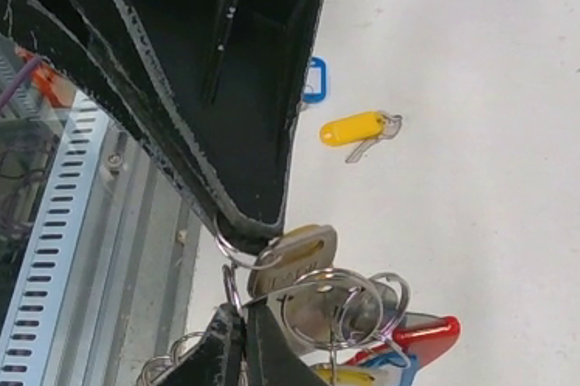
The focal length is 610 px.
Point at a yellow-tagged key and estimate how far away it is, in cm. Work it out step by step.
Location: (362, 126)
Edge pixels: (320, 137), (386, 121)
Span in the image = √((386 − 320)² + (137 − 121)²) = 68 px
True span ≈ 5.0 cm
Depth = focal length × true span ÷ span in the image = 610 × 5.0 ÷ 68 = 44.9 cm
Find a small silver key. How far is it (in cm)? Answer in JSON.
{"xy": [393, 121], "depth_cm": 44.7}
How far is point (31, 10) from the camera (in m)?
0.165
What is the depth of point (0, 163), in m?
0.488
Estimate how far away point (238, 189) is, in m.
0.142
